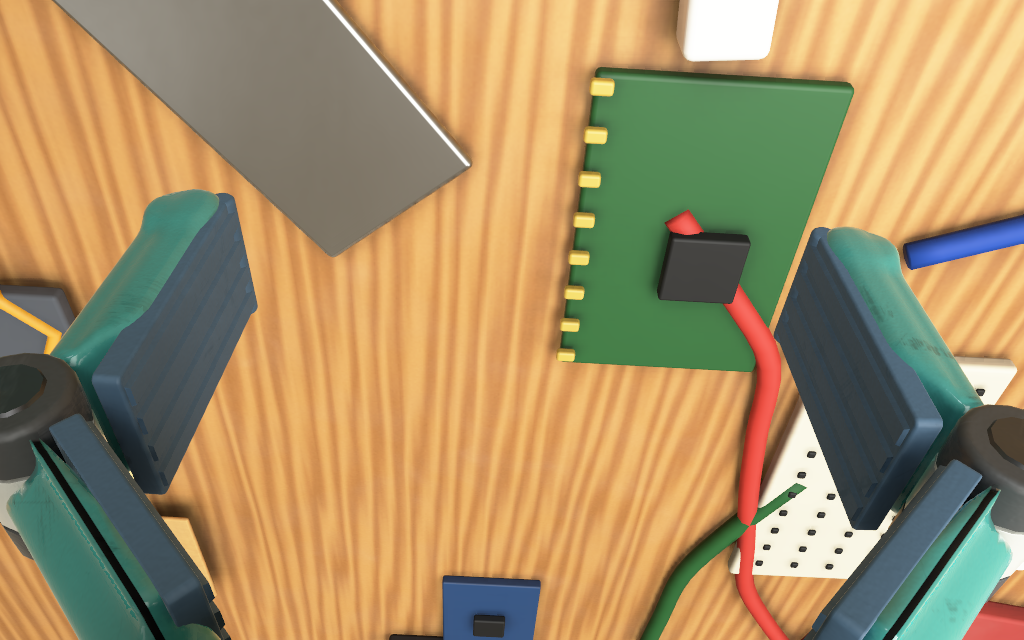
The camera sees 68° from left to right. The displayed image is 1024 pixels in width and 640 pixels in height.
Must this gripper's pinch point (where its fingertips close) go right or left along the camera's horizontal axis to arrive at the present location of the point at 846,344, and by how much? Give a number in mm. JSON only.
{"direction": "right", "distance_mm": 48}

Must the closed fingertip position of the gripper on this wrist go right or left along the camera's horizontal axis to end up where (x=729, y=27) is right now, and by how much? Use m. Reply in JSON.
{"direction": "right", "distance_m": 0.095}

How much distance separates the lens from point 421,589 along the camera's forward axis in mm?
718

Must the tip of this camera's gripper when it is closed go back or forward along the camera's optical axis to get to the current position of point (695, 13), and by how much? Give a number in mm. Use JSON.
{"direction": "forward", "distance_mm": 201}

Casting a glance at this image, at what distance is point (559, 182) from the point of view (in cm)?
42.9

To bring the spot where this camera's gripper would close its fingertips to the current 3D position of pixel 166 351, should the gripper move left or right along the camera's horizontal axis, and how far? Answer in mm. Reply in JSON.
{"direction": "left", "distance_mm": 49}

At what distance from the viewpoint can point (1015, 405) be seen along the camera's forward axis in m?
0.537

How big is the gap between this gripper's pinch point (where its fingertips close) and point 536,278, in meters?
0.338

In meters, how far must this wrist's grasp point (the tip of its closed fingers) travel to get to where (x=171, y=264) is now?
0.057

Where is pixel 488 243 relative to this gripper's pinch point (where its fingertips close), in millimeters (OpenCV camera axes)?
(-16, -36, 321)

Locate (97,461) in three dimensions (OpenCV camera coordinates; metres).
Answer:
(-0.046, 0.016, 0.085)

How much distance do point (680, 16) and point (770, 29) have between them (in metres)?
0.041

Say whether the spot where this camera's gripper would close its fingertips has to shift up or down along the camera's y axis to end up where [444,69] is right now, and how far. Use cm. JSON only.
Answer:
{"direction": "up", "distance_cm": 11.7}

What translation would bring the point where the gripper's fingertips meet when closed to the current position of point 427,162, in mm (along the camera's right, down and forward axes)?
(-47, -75, 277)

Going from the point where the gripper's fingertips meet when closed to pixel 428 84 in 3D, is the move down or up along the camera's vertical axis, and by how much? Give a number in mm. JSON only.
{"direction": "up", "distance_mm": 111}

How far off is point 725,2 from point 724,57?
2.5cm

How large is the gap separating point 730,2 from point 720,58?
0.083ft

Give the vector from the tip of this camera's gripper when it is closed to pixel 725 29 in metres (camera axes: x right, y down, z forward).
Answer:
(0.094, -0.120, 0.205)

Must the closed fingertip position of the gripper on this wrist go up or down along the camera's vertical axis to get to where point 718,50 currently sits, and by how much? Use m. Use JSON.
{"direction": "up", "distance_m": 0.113}

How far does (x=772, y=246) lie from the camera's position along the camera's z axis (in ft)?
1.448
